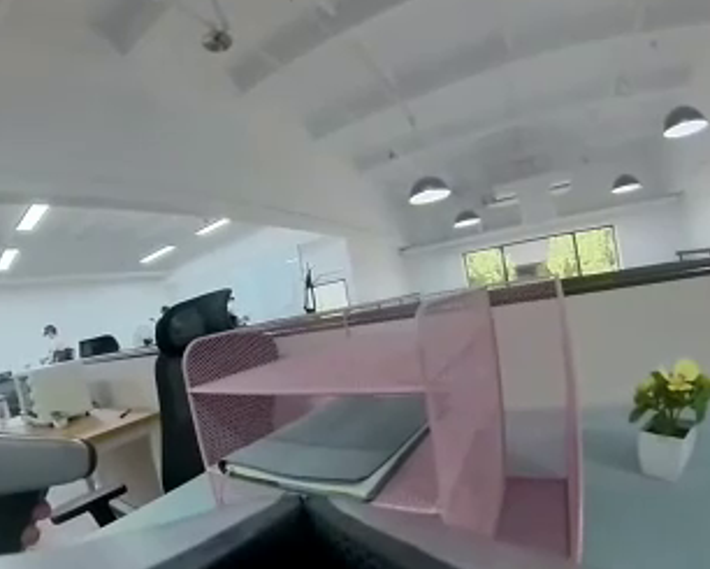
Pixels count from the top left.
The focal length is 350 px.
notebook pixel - (332, 442)
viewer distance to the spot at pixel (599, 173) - 5.13 meters
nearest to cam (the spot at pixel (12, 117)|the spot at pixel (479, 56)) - the spot at pixel (12, 117)
